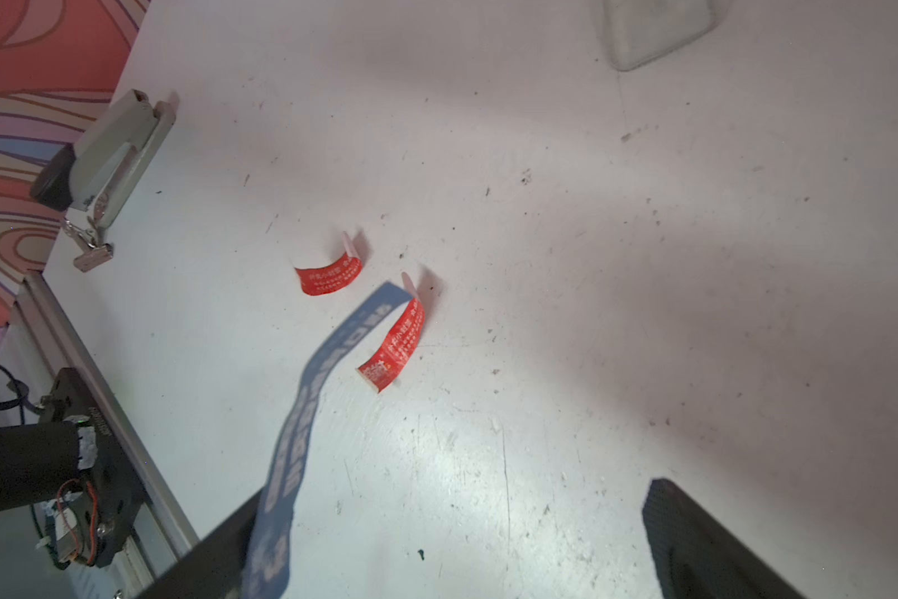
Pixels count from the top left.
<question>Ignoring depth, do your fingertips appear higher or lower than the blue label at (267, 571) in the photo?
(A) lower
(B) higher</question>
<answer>B</answer>
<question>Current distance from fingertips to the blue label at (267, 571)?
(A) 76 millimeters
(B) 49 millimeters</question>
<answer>B</answer>
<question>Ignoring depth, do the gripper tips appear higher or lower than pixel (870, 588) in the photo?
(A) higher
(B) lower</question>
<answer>A</answer>
